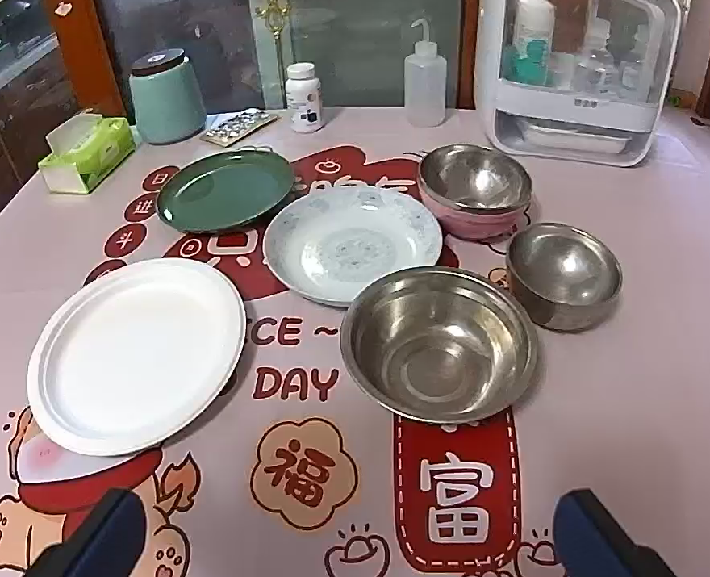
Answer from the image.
Q1. Give the 3D distance separating point (x=133, y=263) and point (x=93, y=64). Use cm.
A1. 47.2 centimetres

Q2. Under 100 centimetres from the camera, point (x=509, y=127)?
A2. Yes

Q3. Does point (x=226, y=353) lie farther from the camera than point (x=428, y=418)?
A3. Yes

